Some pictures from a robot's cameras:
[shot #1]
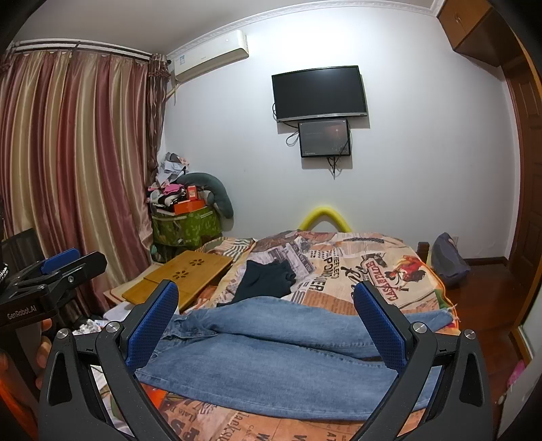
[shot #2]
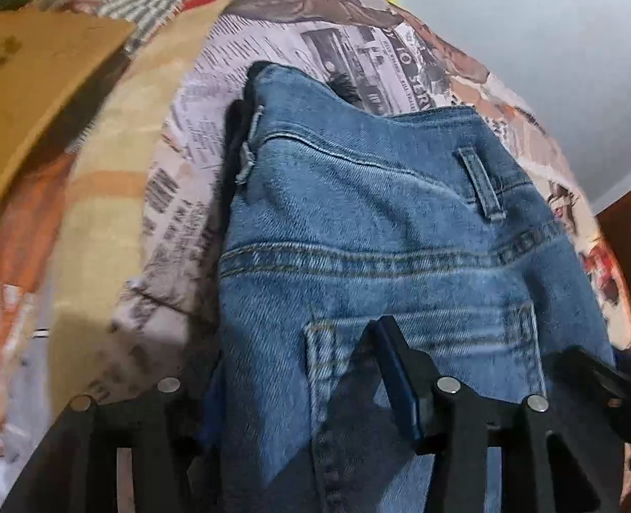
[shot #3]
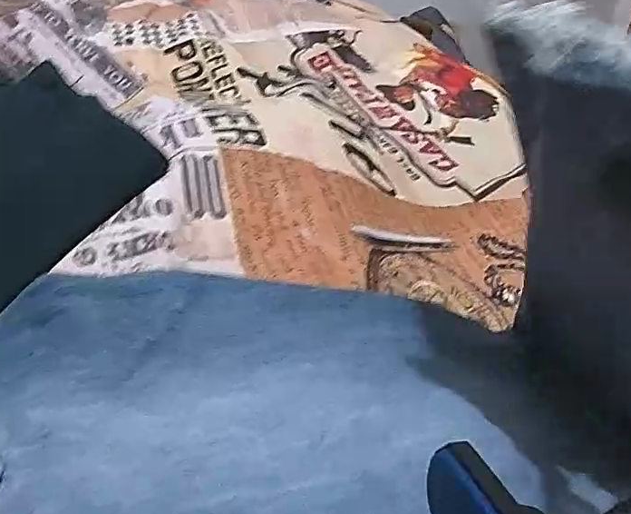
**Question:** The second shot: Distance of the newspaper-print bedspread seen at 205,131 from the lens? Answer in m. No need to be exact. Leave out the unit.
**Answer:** 0.2

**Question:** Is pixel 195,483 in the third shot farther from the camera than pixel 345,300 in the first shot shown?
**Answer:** no

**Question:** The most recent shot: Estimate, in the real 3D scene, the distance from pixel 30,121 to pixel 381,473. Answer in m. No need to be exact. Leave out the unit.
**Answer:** 0.4

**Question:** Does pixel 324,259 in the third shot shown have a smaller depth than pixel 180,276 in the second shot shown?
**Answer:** no

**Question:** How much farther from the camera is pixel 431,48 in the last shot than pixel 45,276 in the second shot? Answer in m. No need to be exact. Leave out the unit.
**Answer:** 0.6

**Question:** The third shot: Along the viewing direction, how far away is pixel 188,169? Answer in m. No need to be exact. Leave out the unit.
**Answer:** 0.4

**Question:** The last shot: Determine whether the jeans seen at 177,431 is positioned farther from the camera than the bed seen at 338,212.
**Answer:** no

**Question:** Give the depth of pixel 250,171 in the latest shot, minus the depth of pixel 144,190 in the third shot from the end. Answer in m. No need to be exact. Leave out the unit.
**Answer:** -1.4

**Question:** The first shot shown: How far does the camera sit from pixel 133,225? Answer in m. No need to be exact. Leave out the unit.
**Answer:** 1.6

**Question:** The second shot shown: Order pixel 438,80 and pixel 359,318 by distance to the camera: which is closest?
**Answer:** pixel 359,318

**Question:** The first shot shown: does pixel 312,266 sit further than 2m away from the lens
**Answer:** no

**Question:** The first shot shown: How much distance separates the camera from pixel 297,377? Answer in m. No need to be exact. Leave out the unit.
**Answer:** 0.3

